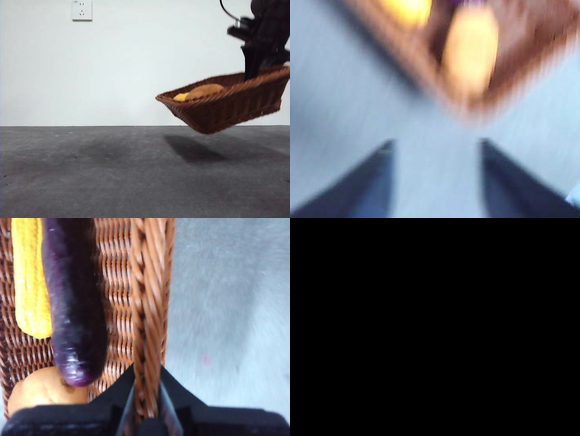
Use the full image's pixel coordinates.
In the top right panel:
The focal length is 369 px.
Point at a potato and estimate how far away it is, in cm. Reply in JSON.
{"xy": [470, 46], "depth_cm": 46.6}
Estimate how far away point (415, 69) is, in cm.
43.8
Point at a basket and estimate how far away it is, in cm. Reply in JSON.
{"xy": [529, 3], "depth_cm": 55.4}
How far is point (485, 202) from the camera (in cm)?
8.6
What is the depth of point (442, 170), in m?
0.432
